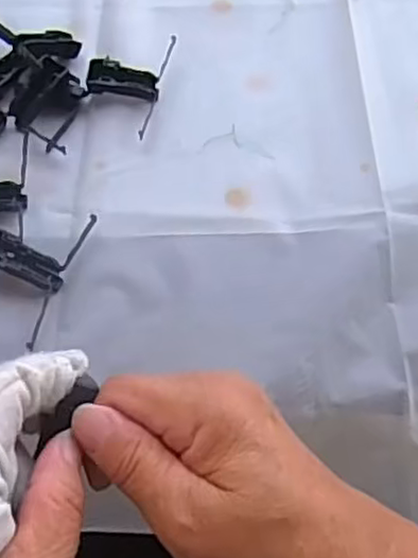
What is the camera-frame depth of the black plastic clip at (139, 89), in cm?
46.3
